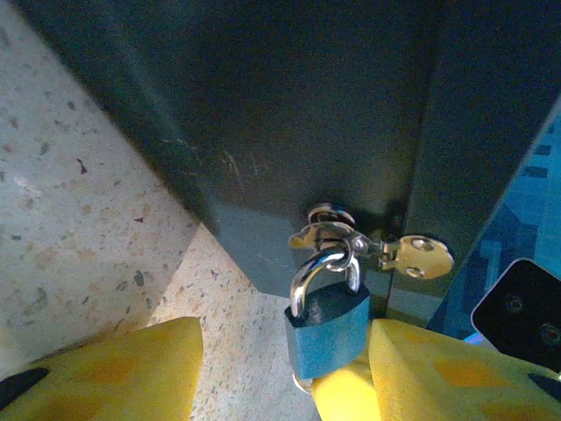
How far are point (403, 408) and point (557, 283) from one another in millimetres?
123

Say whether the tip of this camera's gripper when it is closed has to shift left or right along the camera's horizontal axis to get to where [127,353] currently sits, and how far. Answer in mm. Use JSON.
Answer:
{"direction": "left", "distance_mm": 33}

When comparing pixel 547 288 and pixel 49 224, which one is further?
pixel 547 288

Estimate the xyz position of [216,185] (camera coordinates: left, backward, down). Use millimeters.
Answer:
(16, -86, -6)

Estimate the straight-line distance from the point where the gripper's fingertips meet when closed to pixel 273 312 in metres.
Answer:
0.114

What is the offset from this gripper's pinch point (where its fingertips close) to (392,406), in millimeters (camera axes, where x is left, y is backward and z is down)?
(-24, 18, 9)

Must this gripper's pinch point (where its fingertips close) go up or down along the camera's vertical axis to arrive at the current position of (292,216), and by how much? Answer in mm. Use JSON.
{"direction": "up", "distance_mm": 33}

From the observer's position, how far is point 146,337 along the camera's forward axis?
0.077 m

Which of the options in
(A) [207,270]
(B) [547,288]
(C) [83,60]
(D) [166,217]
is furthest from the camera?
(B) [547,288]

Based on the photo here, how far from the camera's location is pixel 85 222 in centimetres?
7.2

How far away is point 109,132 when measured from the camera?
74 millimetres

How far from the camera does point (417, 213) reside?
2.59 inches

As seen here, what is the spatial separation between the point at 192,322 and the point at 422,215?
0.196 feet

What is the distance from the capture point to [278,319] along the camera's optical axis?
21.3 cm

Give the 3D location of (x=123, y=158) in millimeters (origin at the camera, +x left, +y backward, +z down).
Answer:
(37, -79, -12)

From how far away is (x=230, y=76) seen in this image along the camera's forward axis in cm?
5.2

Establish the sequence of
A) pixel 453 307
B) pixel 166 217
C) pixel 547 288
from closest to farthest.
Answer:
pixel 166 217
pixel 547 288
pixel 453 307

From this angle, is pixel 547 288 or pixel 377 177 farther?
pixel 547 288

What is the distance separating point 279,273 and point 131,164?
72 mm

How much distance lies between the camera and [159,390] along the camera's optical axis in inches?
2.55

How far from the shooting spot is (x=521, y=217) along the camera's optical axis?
61.9cm

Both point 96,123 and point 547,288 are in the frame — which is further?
point 547,288

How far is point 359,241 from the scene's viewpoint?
7.9 centimetres

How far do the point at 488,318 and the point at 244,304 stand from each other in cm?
12.1

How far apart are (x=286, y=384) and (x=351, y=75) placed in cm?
26.2

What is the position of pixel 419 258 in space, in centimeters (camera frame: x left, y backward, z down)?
(-3.2, -7.8, 1.1)

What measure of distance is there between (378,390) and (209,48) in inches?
3.36
